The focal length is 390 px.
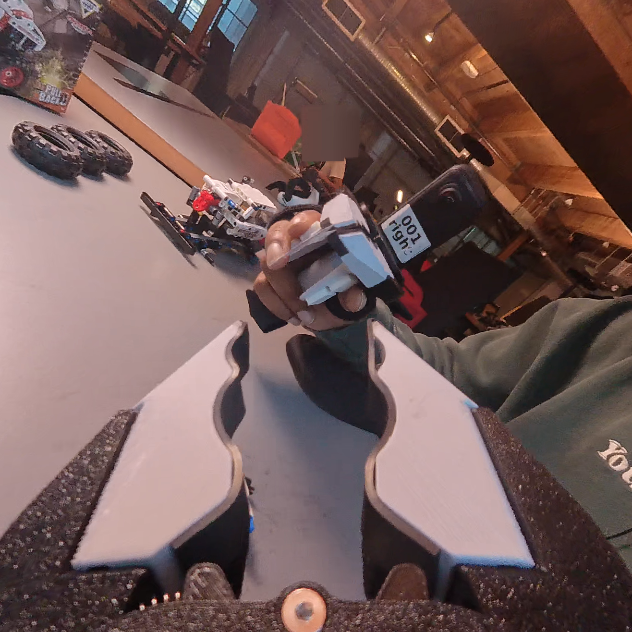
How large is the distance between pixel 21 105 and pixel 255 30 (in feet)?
19.868

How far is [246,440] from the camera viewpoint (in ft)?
0.874

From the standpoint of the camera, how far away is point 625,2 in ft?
11.139

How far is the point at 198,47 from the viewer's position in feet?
15.566

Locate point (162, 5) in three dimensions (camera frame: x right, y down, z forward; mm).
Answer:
(-1538, -3003, 4367)

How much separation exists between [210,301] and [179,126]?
623mm

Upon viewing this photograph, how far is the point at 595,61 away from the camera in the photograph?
11.598 ft

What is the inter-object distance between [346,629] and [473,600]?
0.87 inches

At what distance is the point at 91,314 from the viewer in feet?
0.876

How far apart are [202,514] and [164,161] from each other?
71.0 cm

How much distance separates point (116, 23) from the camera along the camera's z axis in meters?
3.543

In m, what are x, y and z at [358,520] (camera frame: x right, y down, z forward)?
(0.032, 0.160, 0.275)

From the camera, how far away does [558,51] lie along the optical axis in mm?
3639

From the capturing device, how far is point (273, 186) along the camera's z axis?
103.3 centimetres

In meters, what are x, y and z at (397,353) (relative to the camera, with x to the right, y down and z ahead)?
(0.024, 0.013, 0.116)

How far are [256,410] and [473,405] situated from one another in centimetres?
23.4

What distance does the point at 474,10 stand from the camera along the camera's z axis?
3.801 metres
